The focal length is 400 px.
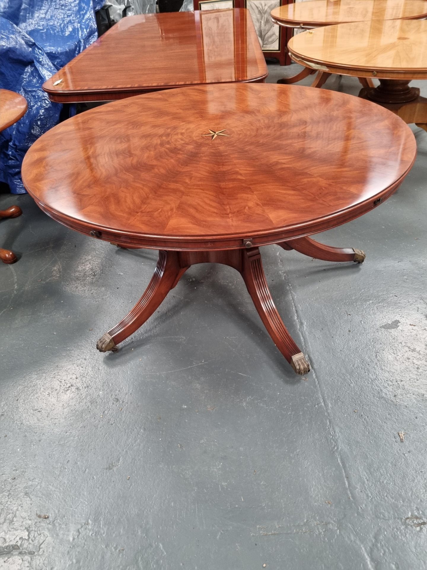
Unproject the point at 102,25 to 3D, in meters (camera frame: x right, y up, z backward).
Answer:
(-0.96, 2.23, -3.42)

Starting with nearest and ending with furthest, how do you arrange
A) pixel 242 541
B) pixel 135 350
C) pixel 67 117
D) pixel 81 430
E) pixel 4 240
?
pixel 242 541, pixel 81 430, pixel 135 350, pixel 4 240, pixel 67 117

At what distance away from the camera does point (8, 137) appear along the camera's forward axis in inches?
92.2

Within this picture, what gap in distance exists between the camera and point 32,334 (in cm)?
155

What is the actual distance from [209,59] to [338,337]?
4.80 ft

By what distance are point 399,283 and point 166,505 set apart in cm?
122

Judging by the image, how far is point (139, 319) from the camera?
1.45 meters

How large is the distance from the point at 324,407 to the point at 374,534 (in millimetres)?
357

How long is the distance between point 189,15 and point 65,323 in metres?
2.67

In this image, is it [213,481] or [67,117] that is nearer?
[213,481]

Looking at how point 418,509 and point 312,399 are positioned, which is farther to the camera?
point 312,399

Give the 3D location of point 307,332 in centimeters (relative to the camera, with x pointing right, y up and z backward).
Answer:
(35, -18, -147)

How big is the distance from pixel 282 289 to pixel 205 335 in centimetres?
40

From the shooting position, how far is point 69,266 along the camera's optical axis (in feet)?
6.18

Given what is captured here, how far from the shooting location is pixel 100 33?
133 inches

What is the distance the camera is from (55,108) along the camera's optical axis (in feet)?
7.86

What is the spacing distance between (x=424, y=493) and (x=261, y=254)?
1.13 m

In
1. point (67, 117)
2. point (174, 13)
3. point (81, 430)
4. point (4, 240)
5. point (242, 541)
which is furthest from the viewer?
point (174, 13)

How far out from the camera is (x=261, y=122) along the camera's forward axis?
4.16 feet

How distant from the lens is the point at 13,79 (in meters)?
2.32

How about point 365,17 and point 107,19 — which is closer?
point 365,17

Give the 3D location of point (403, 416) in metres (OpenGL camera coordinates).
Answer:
(0.57, -0.39, -1.20)

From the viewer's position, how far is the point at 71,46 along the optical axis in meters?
2.72
